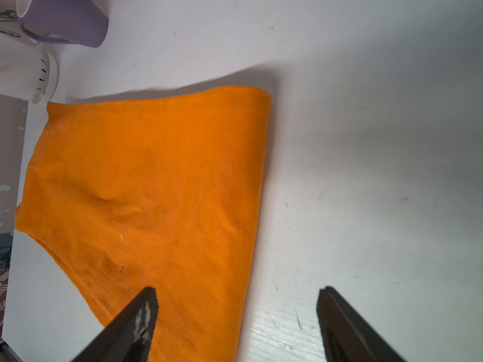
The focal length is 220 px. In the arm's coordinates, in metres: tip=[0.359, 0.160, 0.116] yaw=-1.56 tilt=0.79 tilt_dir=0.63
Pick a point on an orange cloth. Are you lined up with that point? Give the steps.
Orange cloth: at (139, 207)
Where the gripper would land, going straight down: (300, 254)
Gap right in the image ~ -0.194 m
Gap up in the image ~ 0.037 m
Image right, in the arm's axes = (cos(yaw), sin(yaw)) = (cos(-1.56), sin(-1.56)) = (0.011, -1.000)
Image up, in the arm's axes = (-sin(yaw), cos(yaw)) = (1.000, 0.011)
Move = gap right * image right + gap up * image up = -0.194 * (0.011, -1.000) + 0.037 * (1.000, 0.011) = (0.035, 0.194) m
Target = tip + move = (0.359, 0.160) + (0.035, 0.194) = (0.394, 0.354) m
Distance to move = sqrt(0.035**2 + 0.194**2) = 0.197 m
Lined up (within 0.02 m)? 0.197 >= 0.02, so no
